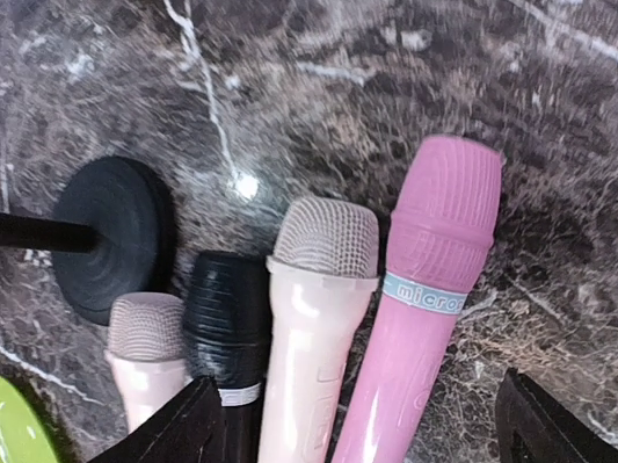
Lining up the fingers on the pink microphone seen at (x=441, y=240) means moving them 3.1 centimeters to the right and 0.7 centimeters up.
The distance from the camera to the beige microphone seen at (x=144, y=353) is 16.1 centimeters.
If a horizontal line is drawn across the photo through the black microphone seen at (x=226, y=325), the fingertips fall below it.
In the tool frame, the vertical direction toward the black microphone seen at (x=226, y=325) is down.
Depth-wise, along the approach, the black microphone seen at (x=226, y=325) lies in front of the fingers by 5.8 centimeters.
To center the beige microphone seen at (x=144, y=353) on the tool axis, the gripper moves 10.3 centimeters to the left and 4.9 centimeters down.
